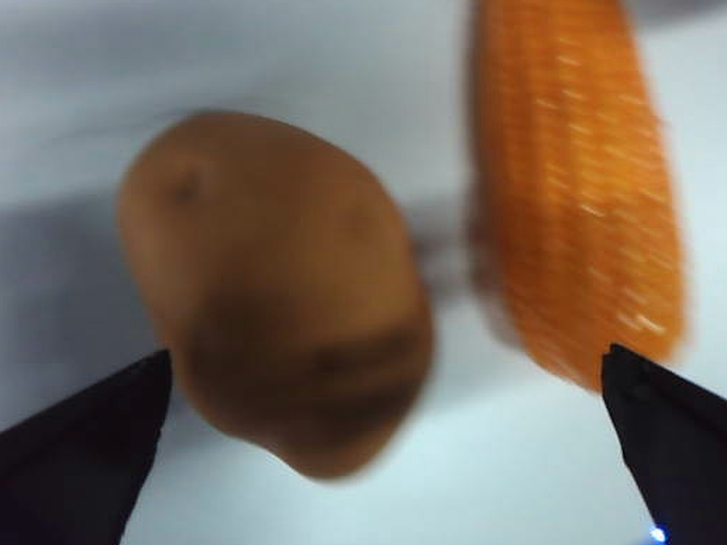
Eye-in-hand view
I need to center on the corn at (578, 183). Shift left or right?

The corn at (578, 183)? right.

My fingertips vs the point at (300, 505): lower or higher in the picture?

In the picture, the fingertips appear higher than the point at (300, 505).

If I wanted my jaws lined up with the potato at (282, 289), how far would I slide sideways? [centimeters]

From here, 2.5 cm to the left.

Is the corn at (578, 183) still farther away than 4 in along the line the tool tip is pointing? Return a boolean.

false

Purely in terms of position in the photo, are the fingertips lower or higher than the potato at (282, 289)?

The fingertips are lower in the photo.

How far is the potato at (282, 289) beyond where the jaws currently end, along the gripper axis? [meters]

0.019 m forward.

